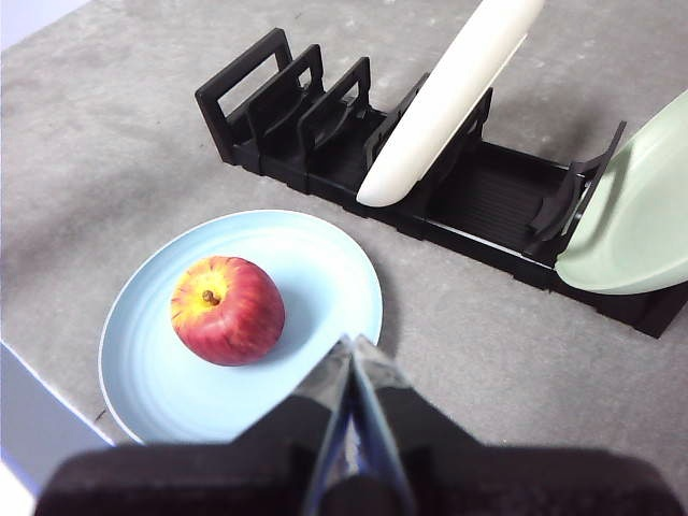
The range from the camera to the point at <85, 116> is 0.554 metres.
Measured from the camera, the point at <91, 355> is 0.364 metres away.
In terms of distance to the camera, between the point at <227, 434> and the point at <412, 413> the larger belongs to the point at <227, 434>.
Seen from the camera, of the point at <519, 337> and the point at <81, 142> the further one is the point at <81, 142>.
From the viewpoint of this photo, the point at <604, 223> is 0.367 metres away.
A straight line from the point at <519, 337> to the point at <412, 413> would be 0.270 metres long.
